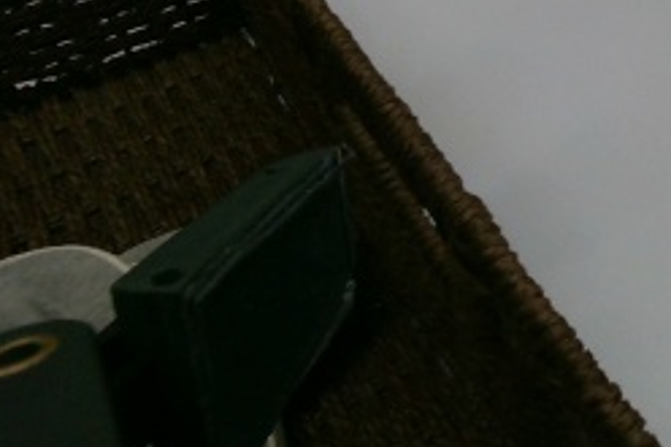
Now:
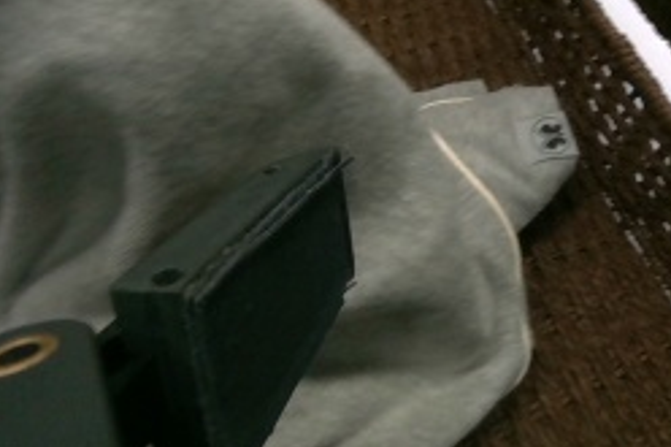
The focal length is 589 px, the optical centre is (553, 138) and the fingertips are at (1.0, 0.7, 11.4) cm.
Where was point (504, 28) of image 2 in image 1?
[295, 128]
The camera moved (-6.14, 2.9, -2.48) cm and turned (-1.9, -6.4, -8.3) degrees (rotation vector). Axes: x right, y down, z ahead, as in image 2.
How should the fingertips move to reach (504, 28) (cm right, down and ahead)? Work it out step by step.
Same point in image 1: (295, 128)
Lens distortion: small
Corrected for the turn = (295, 128) rotated by (1.9, 6.4, 8.3) degrees = (375, 78)
Disparity in x = 375 - 504 = -129 px
Pixels from centre = 375 - 553 = -178 px
Depth = (focal length * move right - pixels from centre * move ahead) / disparity = (589 * (-6.14) - (-178) * (-2.48)) / (-129) = (-3616.46 - 441.44) / (-129) = -4057.9 / (-129) = 31.5 cm
Right of the camera = (x - centre x) * depth / focal length = (504 - 553) * 31.5 / 589 = -2.6 cm
Down from the camera = (y - centre y) * depth / focal length = (28 - 138) * 31.5 / 589 = -5.9 cm
From the fingertips = (right, down, depth) - fingertips = (-2.6, -5.9, 31.5) - (1.0, 0.7, 11.4) = (-3.6, -6.6, 20.1) cm
Between the fingers? no
